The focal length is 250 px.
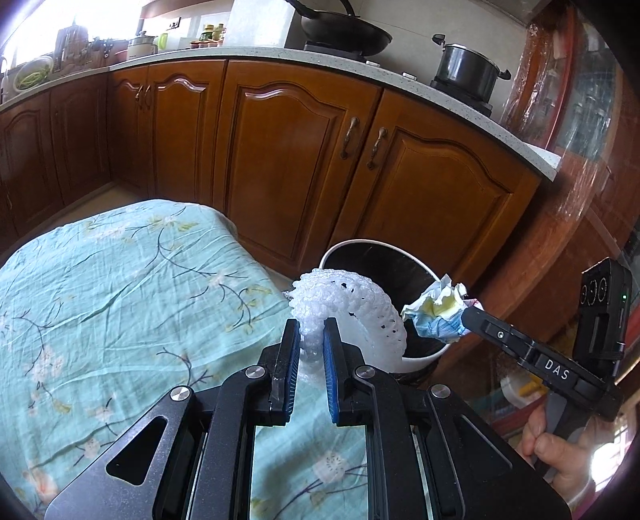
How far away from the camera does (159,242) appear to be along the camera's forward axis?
0.295m

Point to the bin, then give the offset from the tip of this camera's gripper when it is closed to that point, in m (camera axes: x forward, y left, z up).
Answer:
(360,245), offset (0.228, -0.077, 0.061)

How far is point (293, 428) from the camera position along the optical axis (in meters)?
0.174

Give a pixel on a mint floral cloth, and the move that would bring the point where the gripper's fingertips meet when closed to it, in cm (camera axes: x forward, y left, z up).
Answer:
[119, 288], offset (9.5, 21.9, 0.5)

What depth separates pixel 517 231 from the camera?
534 mm

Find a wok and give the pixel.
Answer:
(348, 31)

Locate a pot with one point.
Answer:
(466, 69)

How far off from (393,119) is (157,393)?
24.83 inches

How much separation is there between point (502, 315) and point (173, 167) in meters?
1.222

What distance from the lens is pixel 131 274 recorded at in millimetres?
245

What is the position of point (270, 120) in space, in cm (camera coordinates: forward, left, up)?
(58.5, 10.1, 38.7)

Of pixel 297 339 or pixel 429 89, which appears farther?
pixel 429 89

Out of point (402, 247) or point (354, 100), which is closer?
point (354, 100)

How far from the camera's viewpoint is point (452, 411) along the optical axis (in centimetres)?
5.4

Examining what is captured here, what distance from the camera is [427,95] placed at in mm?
385

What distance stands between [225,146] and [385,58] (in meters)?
0.783

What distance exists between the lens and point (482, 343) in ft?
1.766

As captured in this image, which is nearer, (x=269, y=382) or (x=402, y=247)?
(x=269, y=382)

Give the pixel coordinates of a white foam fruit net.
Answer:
(352,308)

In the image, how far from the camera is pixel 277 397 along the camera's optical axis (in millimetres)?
70

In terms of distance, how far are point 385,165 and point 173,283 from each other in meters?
0.521

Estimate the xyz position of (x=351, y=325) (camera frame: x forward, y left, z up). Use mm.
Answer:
(126, -23, -33)
